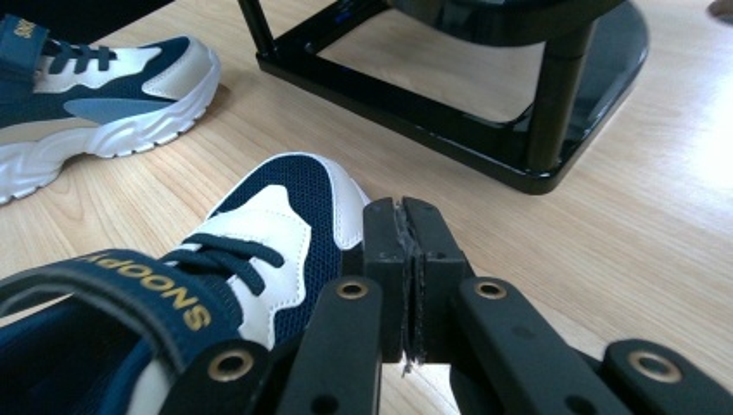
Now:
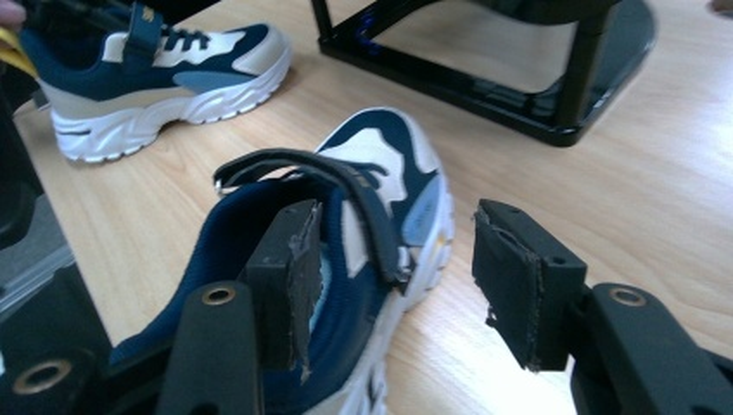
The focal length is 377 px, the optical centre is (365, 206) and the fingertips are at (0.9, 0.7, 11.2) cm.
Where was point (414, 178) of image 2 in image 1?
[323, 263]
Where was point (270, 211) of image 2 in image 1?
[55, 361]
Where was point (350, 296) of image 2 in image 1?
out of view
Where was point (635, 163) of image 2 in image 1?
[624, 216]
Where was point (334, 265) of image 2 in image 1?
out of view
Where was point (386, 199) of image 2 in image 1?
[268, 309]
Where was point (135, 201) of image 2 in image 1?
[14, 261]
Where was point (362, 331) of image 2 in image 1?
out of view
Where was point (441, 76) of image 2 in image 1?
[394, 100]
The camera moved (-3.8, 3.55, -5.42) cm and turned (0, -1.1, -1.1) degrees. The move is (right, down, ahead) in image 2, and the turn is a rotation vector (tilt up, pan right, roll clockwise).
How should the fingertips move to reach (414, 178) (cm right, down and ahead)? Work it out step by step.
Match in image 1: (323, 263)
Lens distortion: small
Without the rotation = (323, 263) rotated by (0, 1.1, 1.1) degrees = (329, 262)
Disparity in x = 329 - 414 = -85 px
Pixels from centre = 329 - 365 = -36 px
Depth = (focal length * move right - pixels from centre * move ahead) / disparity = (377 * (-3.8) - (-36) * (-5.42)) / (-85) = (-1432.6 - 195.12) / (-85) = -1627.72 / (-85) = 19.1 cm
Right of the camera = (x - centre x) * depth / focal length = (414 - 365) * 19.1 / 377 = 2.5 cm
Down from the camera = (y - centre y) * depth / focal length = (178 - 206) * 19.1 / 377 = -1.4 cm
From the fingertips = (right, down, depth) - fingertips = (2.5, -1.4, 19.1) - (0.9, 0.7, 11.2) = (1.6, -2.1, 7.9) cm
Would the fingertips close on that exact spot? no
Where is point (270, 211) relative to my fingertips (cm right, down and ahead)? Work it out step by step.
Match in image 1: (55, 361)
Lens distortion: small
Without the rotation = (55, 361) rotated by (0, 1.1, 1.1) degrees = (64, 353)
Disparity in x = 64 - 270 = -206 px
Pixels from centre = 64 - 365 = -301 px
Depth = (focal length * move right - pixels from centre * move ahead) / disparity = (377 * (-3.8) - (-301) * (-5.42)) / (-206) = (-1432.6 - 1631.42) / (-206) = -3064.02 / (-206) = 14.9 cm
Right of the camera = (x - centre x) * depth / focal length = (270 - 365) * 14.9 / 377 = -3.8 cm
Down from the camera = (y - centre y) * depth / focal length = (211 - 206) * 14.9 / 377 = 0.2 cm
From the fingertips = (right, down, depth) - fingertips = (-3.8, 0.2, 14.9) - (0.9, 0.7, 11.2) = (-4.7, -0.5, 3.7) cm
Would the fingertips close on that exact spot? no
